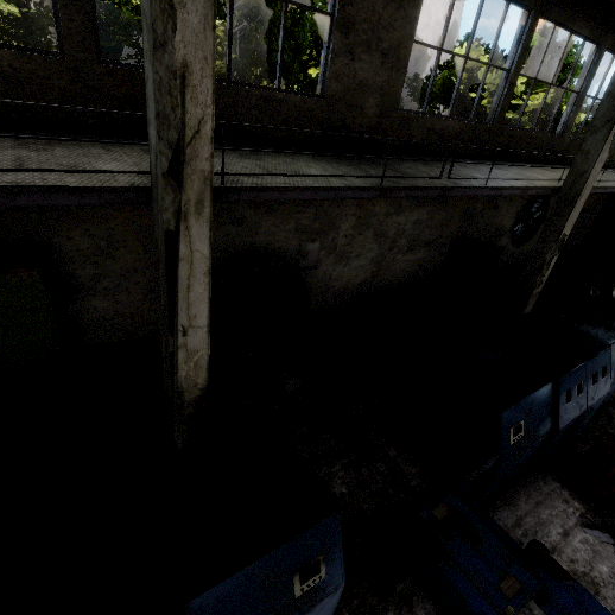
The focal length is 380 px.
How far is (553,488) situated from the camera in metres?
6.31

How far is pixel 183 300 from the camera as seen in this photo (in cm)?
426

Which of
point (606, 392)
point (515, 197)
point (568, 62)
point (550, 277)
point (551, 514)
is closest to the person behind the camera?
point (551, 514)

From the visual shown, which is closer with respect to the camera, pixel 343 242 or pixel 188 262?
pixel 188 262

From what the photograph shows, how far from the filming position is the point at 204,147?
352 centimetres

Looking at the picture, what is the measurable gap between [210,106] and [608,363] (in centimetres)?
794

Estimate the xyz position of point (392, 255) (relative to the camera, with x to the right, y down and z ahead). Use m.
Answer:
(2.40, -1.49, 10.50)

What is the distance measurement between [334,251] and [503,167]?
205 inches

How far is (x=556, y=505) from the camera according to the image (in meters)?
6.05

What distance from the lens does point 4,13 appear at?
9.21 metres

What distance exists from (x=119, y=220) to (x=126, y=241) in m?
0.39

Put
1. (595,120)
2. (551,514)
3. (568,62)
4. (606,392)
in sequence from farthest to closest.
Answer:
(568,62)
(595,120)
(606,392)
(551,514)

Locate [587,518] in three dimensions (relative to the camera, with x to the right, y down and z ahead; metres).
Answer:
(4.42, 3.30, 5.91)

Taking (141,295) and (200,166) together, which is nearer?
(200,166)

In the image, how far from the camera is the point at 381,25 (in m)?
6.87

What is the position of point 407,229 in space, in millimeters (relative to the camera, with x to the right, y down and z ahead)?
(2790, -2185, 10274)

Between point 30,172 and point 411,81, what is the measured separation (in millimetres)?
23357

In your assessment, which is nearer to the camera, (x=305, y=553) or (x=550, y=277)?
(x=305, y=553)

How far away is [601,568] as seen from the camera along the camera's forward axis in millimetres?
5298

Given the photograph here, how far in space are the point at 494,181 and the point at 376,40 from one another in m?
3.62

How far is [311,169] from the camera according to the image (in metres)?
5.84

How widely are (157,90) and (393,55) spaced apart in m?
6.04

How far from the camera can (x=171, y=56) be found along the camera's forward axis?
304cm
